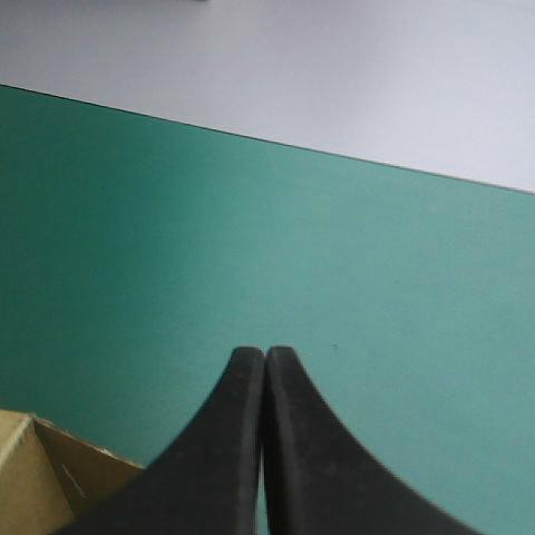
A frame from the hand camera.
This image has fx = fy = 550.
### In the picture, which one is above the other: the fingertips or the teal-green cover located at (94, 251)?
The teal-green cover located at (94, 251).

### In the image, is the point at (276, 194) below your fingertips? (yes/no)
No.

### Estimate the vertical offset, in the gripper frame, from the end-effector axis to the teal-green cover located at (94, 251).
114 millimeters down.

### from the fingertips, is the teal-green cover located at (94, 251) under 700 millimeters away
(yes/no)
Yes.

